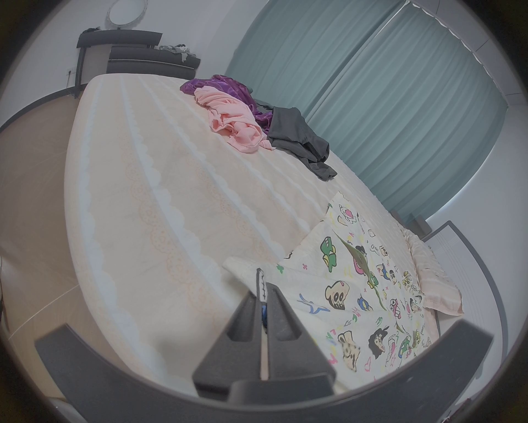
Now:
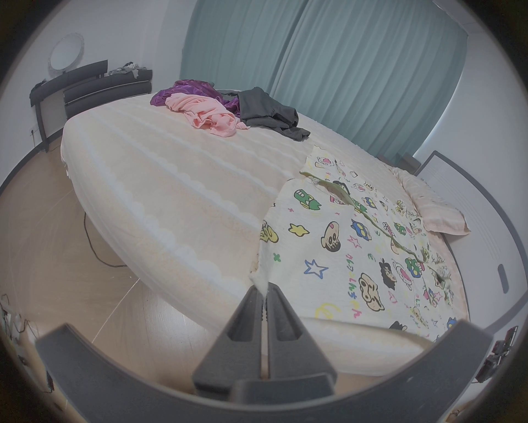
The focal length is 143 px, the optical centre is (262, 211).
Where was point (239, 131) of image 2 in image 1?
[261, 150]
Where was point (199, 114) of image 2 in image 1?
[222, 116]
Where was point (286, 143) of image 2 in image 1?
[310, 181]
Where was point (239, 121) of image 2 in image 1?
[265, 138]
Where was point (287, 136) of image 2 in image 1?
[313, 171]
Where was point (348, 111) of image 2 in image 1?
[375, 159]
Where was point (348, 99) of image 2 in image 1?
[378, 147]
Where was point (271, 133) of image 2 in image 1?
[296, 163]
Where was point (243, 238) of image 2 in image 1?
[212, 327]
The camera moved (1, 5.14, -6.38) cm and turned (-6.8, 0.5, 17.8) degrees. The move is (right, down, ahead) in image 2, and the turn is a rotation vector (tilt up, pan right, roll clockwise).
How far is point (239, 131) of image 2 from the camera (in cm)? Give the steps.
Match in image 1: (261, 150)
Lens distortion: too large to triangulate
Estimated depth ~ 36.4 cm
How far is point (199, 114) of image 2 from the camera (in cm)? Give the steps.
Match in image 1: (222, 116)
Lens distortion: too large to triangulate
Estimated depth ~ 31.7 cm
